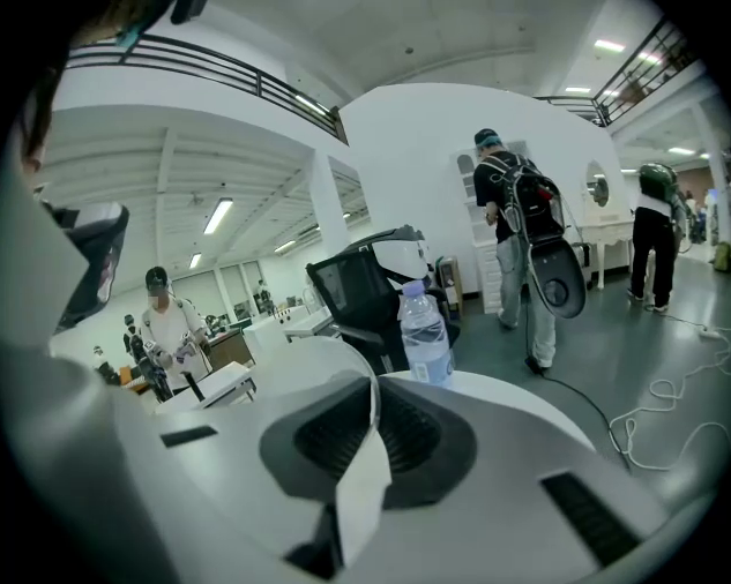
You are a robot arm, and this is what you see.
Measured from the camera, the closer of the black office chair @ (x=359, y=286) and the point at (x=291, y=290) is the black office chair @ (x=359, y=286).
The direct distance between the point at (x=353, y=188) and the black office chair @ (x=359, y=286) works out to 3.53 metres.
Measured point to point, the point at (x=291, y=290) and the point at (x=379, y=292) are 5.34 metres apart.
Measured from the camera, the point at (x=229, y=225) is 3.18 metres away.
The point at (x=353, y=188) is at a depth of 3.65 metres.
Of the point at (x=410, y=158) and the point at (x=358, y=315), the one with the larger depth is the point at (x=410, y=158).
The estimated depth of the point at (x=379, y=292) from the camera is 1.08 metres.
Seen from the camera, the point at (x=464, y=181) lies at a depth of 1.63 metres.
